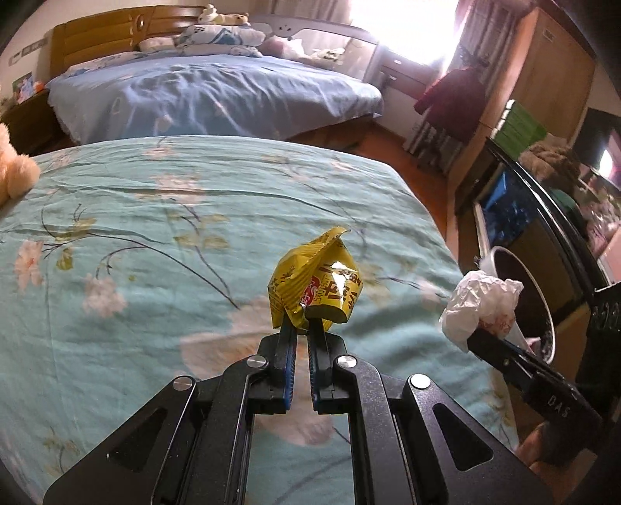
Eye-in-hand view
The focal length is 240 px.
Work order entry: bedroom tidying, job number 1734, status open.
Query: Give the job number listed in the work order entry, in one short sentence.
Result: The job number is 1734.
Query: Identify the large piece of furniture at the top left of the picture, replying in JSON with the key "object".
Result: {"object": "bed"}
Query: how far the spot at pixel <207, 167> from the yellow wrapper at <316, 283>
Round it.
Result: 9 inches.
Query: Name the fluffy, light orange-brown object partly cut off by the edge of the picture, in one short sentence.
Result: It looks like a plush toy.
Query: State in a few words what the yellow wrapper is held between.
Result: The two black gripper jaws
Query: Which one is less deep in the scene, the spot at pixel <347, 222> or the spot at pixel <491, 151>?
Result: The spot at pixel <347, 222>.
